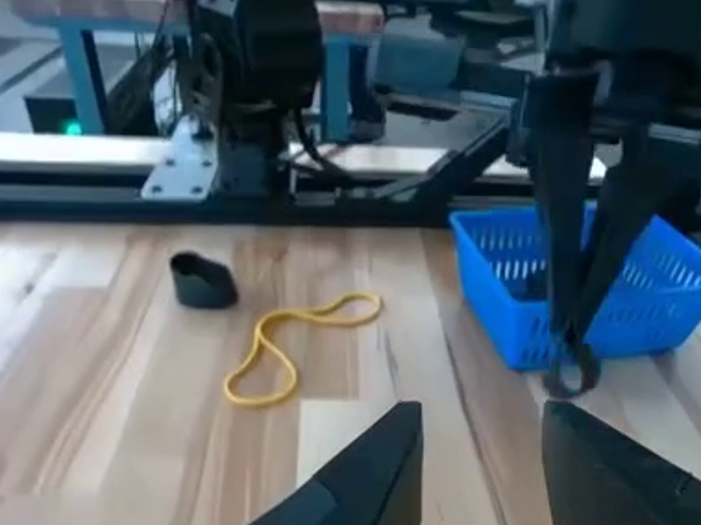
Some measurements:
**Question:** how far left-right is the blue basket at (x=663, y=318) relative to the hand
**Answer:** right: 12.9 centimetres

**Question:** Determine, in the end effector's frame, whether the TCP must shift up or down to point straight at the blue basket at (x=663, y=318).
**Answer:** down

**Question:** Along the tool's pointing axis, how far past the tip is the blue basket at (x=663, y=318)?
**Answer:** approximately 25.0 centimetres

